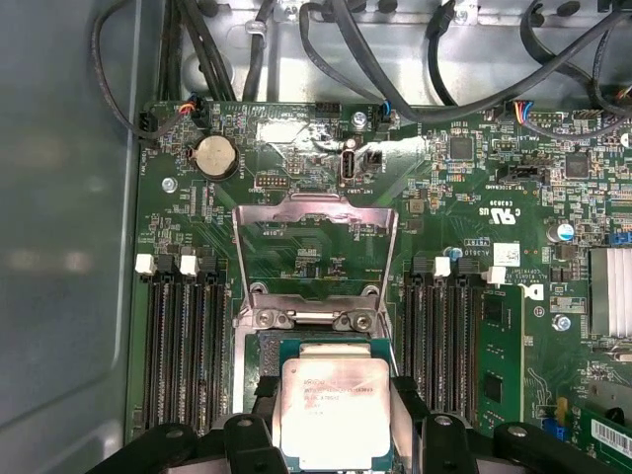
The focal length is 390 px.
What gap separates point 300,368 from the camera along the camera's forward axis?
15.7 cm

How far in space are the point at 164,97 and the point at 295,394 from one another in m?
0.17

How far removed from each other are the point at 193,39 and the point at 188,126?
5.2cm

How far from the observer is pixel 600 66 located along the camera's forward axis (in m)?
0.19

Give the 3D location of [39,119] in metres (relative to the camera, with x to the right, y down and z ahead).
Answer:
(-0.092, -0.041, 0.130)

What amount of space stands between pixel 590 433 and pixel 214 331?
0.17 metres

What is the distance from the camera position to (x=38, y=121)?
0.424ft

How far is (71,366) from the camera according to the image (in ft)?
0.50

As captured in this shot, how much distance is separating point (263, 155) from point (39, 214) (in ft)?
0.33

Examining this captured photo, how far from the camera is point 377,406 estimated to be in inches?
6.06

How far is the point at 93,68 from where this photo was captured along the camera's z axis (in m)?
0.16

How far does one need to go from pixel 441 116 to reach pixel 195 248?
13.6 cm

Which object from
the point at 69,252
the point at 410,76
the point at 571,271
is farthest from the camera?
the point at 410,76

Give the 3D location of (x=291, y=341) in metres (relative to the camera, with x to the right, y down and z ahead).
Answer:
(-0.009, 0.041, 0.161)

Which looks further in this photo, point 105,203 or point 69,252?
point 105,203

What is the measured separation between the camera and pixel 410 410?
123 millimetres

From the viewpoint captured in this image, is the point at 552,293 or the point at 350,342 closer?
the point at 350,342

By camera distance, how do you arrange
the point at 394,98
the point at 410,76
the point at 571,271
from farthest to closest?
the point at 410,76 > the point at 571,271 > the point at 394,98

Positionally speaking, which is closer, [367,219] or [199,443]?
[199,443]

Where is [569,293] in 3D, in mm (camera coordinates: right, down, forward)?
(125, 26, 190)

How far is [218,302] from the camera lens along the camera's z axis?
18.9cm

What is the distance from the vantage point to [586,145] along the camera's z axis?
19.5cm

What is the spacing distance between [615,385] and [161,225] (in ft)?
0.69
